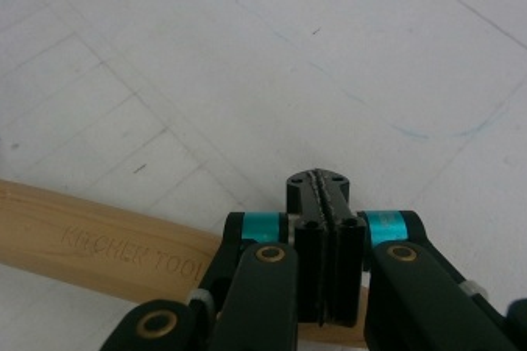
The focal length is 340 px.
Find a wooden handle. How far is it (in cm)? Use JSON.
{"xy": [128, 255], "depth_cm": 8.9}
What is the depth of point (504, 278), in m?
0.107
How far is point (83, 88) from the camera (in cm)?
12.5
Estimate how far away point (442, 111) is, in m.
0.127
